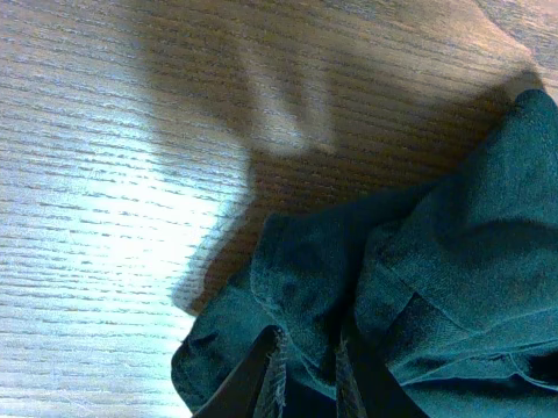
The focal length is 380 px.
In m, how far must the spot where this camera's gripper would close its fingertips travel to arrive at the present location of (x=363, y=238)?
0.047

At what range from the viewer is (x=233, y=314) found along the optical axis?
0.137 meters

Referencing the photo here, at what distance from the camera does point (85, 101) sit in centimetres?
11.9

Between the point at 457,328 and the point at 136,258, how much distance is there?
0.114 metres

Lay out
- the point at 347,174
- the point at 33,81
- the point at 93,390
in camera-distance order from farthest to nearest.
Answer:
the point at 93,390, the point at 347,174, the point at 33,81

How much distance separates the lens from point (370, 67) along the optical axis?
0.417 feet

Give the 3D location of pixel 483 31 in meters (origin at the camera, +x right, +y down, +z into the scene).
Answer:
(0.072, -0.062, 0.127)

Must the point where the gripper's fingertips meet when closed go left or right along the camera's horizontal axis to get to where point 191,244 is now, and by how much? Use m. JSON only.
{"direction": "left", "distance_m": 0.038}

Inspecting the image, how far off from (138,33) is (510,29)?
0.411 feet

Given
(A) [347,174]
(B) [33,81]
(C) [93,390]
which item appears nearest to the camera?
(B) [33,81]

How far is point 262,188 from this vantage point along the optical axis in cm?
13.8

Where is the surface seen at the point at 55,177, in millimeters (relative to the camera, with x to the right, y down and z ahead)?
(-72, -10, 127)

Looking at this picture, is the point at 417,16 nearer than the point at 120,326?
Yes

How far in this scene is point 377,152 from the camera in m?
0.139

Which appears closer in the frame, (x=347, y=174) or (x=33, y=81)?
(x=33, y=81)

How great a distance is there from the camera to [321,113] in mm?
131

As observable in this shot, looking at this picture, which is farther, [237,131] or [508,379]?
[508,379]

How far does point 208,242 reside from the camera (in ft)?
0.470

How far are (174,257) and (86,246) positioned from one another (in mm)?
30

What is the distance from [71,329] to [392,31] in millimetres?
160

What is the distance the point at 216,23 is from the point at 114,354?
13.1 cm

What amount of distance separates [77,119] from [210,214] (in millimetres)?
52

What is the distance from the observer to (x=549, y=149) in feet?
0.424

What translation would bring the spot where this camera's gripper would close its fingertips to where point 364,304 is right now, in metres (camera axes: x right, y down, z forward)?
(0.021, -0.004, 0.022)

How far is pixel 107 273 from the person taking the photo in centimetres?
14.3

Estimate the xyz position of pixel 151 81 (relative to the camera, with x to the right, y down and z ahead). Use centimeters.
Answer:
(-3.9, -4.0, 12.0)

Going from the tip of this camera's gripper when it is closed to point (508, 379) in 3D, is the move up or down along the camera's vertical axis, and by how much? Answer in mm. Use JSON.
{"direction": "down", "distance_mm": 47}
